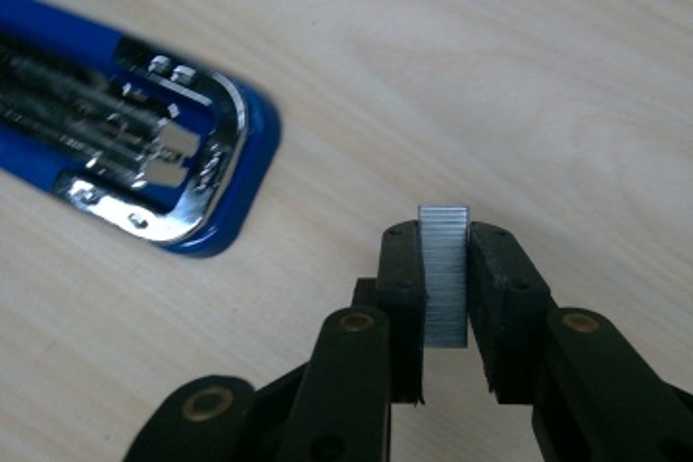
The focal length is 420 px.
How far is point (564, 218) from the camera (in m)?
0.13
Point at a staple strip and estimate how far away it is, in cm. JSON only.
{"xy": [443, 276], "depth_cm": 9.8}
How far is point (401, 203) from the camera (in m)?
0.13
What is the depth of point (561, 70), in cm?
13.2
